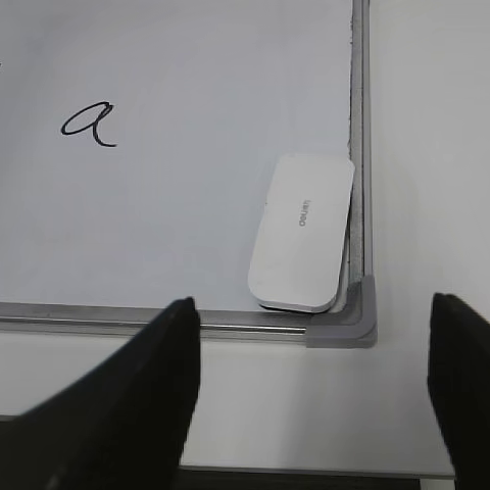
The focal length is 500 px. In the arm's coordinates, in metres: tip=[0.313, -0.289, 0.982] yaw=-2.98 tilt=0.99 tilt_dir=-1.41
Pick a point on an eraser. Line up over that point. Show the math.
Eraser: pixel (301, 231)
Where the gripper would land: (311, 458)
Offset right in the picture ~ -0.004 m
Offset up in the picture ~ 0.149 m
Picture right, in the arm's axes = (cos(yaw), sin(yaw)) = (cos(-2.98), sin(-2.98)) = (-0.987, -0.161)
Picture up, in the arm's axes = (-sin(yaw), cos(yaw)) = (0.161, -0.987)
Move = offset right * picture right + offset up * picture up = -0.004 * (-0.987, -0.161) + 0.149 * (0.161, -0.987) = (0.028, -0.146) m
New position = tip + move = (0.313, -0.289) + (0.028, -0.146) = (0.341, -0.435) m
Length of the move = sqrt(0.028**2 + (-0.146)**2) = 0.149 m
Lined up before moving (within 0.02 m)? 0.149 >= 0.02, so no
